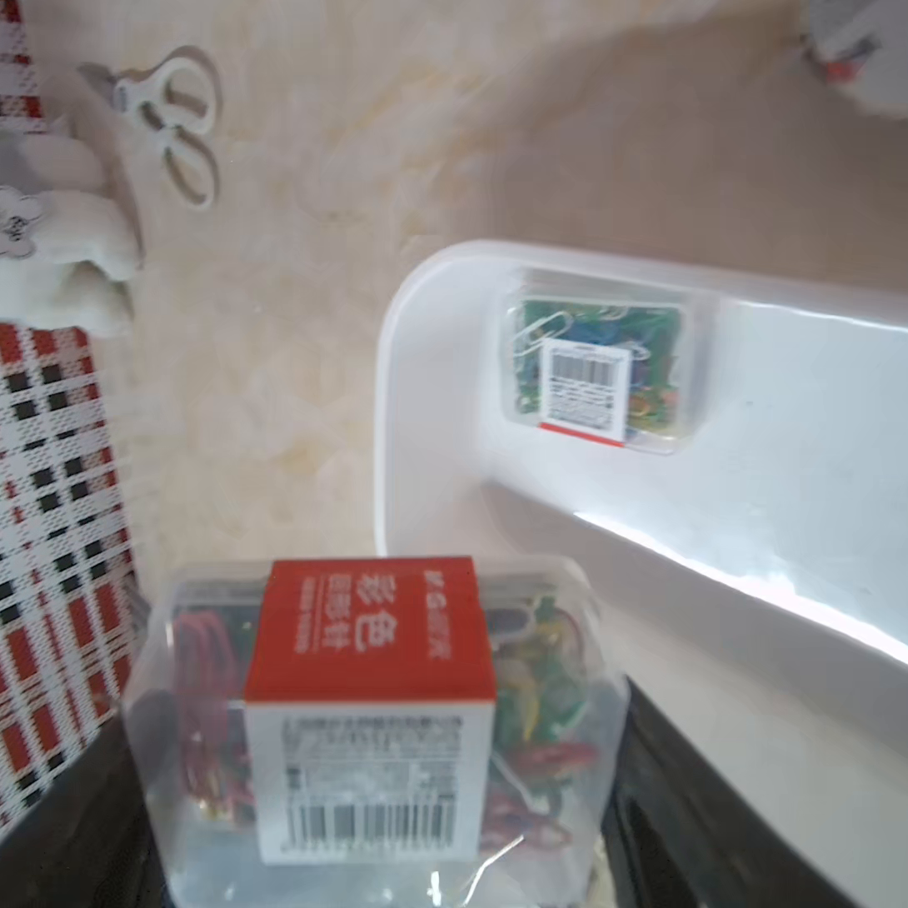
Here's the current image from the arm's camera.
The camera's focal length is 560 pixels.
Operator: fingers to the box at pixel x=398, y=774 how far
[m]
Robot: roughly 0.027 meters
